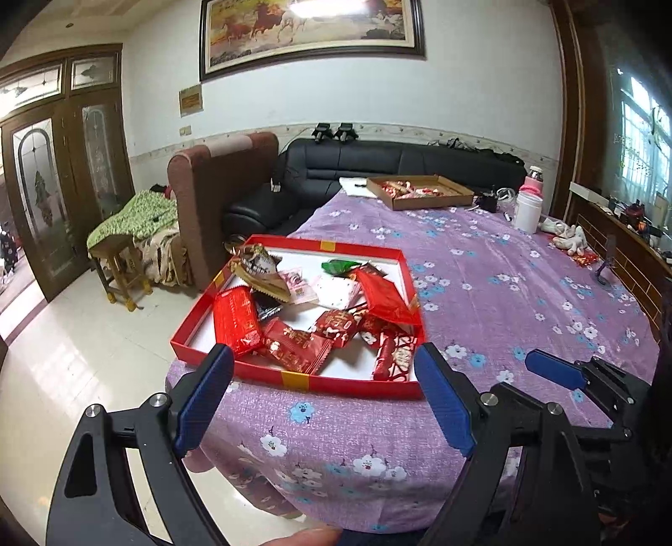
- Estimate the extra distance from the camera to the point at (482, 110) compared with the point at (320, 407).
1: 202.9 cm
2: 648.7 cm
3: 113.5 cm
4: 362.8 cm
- 3
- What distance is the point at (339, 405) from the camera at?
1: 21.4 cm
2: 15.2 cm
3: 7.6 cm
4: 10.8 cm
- 1
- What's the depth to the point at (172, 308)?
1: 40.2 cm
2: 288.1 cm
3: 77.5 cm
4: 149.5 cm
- 4
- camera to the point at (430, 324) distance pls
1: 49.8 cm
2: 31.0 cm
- 2
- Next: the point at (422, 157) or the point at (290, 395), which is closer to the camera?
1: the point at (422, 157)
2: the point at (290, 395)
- 2
